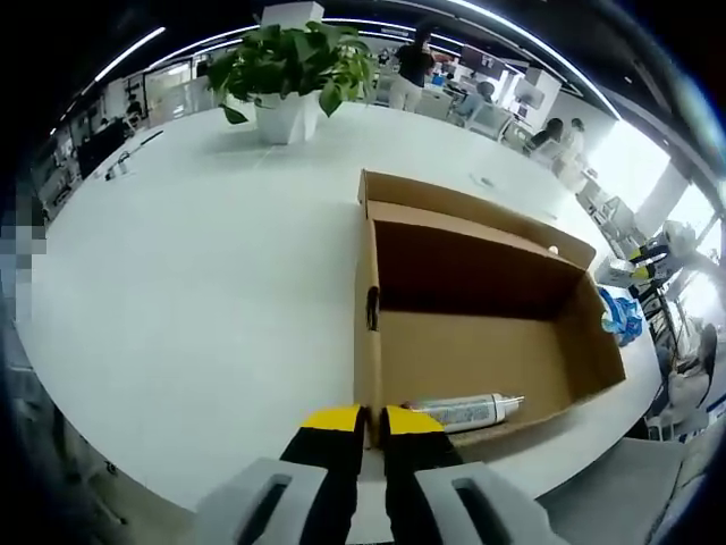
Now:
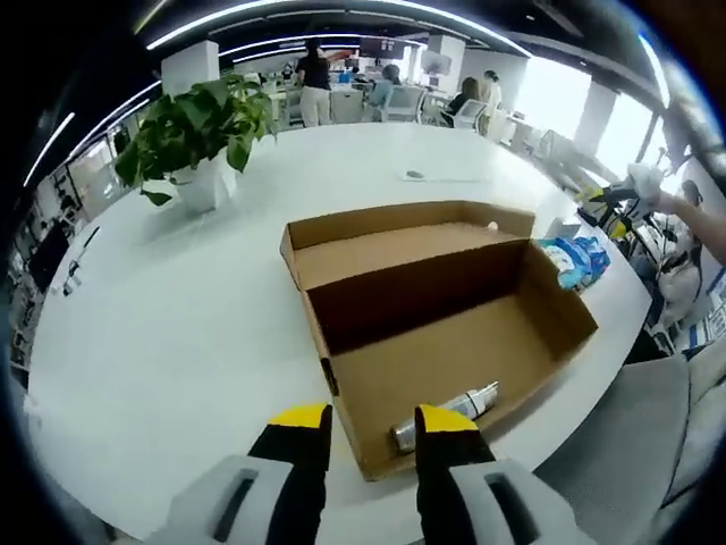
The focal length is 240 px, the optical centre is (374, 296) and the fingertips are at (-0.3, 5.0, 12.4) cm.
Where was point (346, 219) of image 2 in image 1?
[419, 189]
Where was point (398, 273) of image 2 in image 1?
[464, 246]
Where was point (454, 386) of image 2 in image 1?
[483, 383]
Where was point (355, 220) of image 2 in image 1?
[428, 194]
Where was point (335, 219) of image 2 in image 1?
[409, 184]
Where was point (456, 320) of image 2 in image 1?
[497, 323]
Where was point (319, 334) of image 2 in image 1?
[375, 264]
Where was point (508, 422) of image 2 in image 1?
[519, 443]
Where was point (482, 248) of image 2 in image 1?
[546, 257]
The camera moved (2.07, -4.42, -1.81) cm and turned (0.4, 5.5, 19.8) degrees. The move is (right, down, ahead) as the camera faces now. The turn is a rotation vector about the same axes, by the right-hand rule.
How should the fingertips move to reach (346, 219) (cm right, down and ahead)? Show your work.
Match in image 1: (419, 189)
Lens distortion: too large to triangulate
Depth ≈ 33.0 cm
Right of the camera ≈ -4.0 cm
Down from the camera ≈ -11.0 cm
Offset = (right, down, depth) - fingertips = (-4.0, -11.0, 33.0) - (-0.3, 5.0, 12.4) = (-3.7, -16.0, 20.6) cm
Between the fingers? no
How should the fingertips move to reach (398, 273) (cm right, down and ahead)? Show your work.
Match in image 1: (464, 246)
Lens distortion: too large to triangulate
Depth ≈ 22.3 cm
Right of the camera = (x - centre x) · depth / focal length = (398 - 374) · 22.3 / 240 = 2.2 cm
Down from the camera = (y - centre y) · depth / focal length = (273 - 296) · 22.3 / 240 = -2.1 cm
Offset = (right, down, depth) - fingertips = (2.2, -2.1, 22.3) - (-0.3, 5.0, 12.4) = (2.5, -7.1, 9.9) cm
Between the fingers? no
